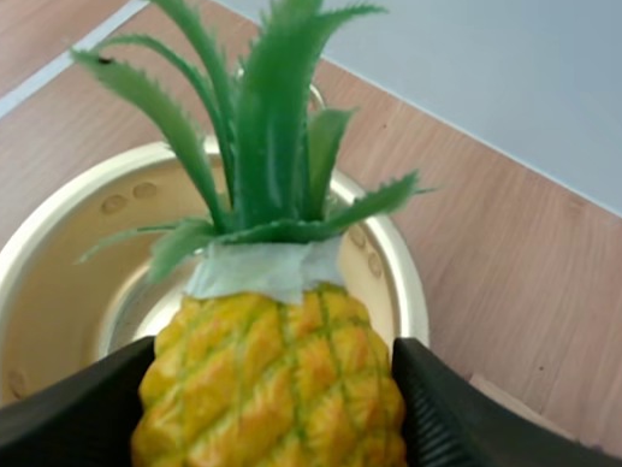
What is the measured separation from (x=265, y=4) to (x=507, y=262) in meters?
0.237

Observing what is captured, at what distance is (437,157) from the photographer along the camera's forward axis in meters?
0.298

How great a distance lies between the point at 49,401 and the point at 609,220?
0.308 metres

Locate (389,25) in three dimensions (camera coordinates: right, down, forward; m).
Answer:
(0.048, -0.127, 0.280)

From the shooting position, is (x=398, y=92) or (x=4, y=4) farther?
(x=4, y=4)

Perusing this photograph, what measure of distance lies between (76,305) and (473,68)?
0.801 feet

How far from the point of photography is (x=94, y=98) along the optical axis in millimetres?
309

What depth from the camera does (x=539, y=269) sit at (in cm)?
26.5

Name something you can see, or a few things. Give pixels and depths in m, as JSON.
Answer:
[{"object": "pineapple", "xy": [271, 420], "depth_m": 0.085}]

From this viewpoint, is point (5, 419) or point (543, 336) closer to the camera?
point (5, 419)

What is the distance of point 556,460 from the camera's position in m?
0.060

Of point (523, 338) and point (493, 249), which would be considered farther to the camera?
point (493, 249)

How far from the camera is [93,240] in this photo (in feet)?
0.682

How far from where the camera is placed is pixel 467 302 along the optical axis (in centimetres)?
25.5

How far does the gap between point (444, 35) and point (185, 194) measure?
0.171 metres

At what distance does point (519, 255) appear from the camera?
0.882 feet

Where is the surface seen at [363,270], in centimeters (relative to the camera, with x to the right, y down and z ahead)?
(2.2, 1.5, 18.9)

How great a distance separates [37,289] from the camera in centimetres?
18.8
